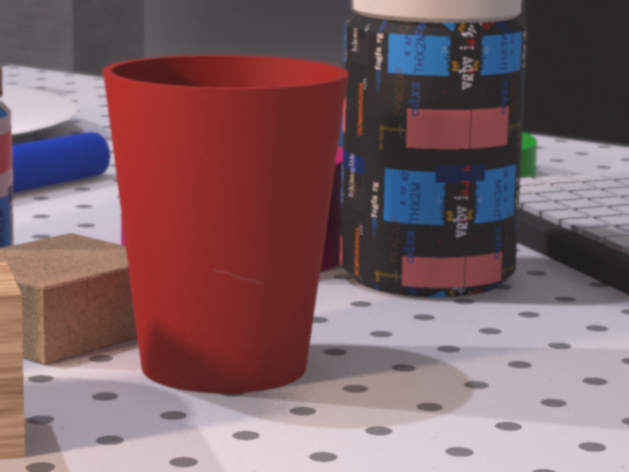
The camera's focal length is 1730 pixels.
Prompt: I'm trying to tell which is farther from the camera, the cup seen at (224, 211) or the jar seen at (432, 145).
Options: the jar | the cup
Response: the jar

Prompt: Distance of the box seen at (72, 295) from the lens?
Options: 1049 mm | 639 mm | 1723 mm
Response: 639 mm

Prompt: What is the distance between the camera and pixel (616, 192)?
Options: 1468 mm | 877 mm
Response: 877 mm

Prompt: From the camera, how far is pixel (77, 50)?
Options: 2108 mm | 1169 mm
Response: 2108 mm

